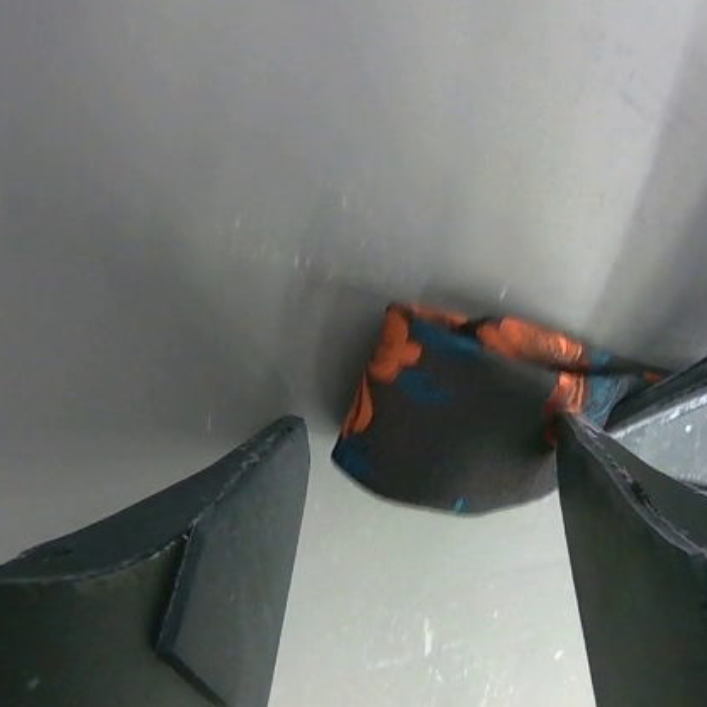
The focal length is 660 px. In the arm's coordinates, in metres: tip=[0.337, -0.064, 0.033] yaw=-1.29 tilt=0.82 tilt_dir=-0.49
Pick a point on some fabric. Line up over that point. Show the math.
Fabric: pixel (462, 395)
Where the gripper would land: (428, 430)
Gap right in the image ≈ 0.004 m
Gap up in the image ≈ 0.009 m
Image right, in the arm's axes = (cos(yaw), sin(yaw)) = (cos(-1.29), sin(-1.29)) = (0.277, -0.961)
Image up, in the arm's axes = (-sin(yaw), cos(yaw)) = (0.961, 0.277)
Move = gap right · image right + gap up · image up = 0.004 · (0.277, -0.961) + 0.009 · (0.961, 0.277) = (0.010, -0.001) m
Goal = tip + move = (0.337, -0.064) + (0.010, -0.001) = (0.347, -0.065) m
Distance to move = √(0.010² + (-0.001)²) = 0.010 m
Lined up already (within 0.02 m)? 0.010 < 0.02, so yes
